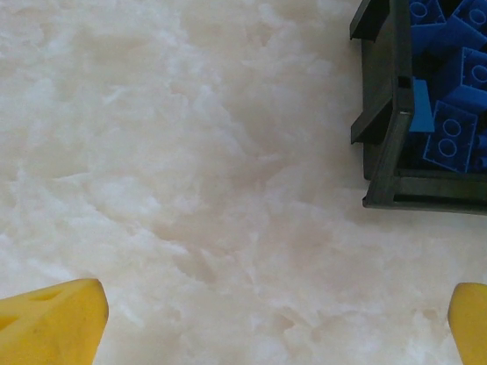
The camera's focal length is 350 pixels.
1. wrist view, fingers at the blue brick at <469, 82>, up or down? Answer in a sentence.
That's a move up.
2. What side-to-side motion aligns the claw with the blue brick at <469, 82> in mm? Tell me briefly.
130 mm right.
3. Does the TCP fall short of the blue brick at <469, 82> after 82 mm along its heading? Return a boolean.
true
